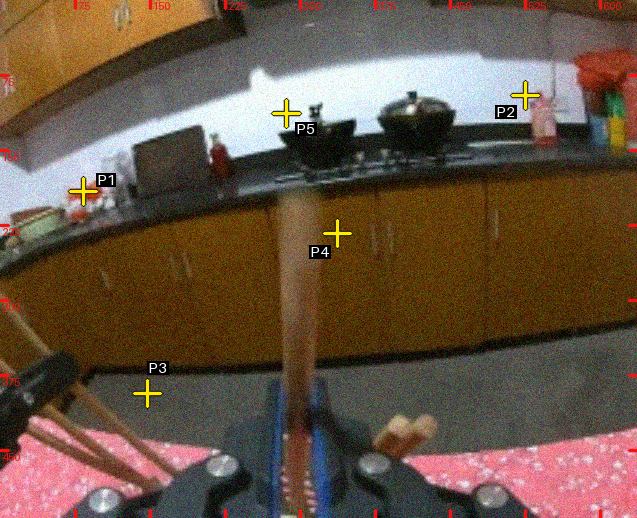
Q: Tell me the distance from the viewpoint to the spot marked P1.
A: 189cm
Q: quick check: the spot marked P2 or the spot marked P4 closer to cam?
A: the spot marked P4
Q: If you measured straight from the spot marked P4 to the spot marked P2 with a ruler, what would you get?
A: 123cm
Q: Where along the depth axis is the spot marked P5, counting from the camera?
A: 175cm
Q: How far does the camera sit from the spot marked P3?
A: 156cm
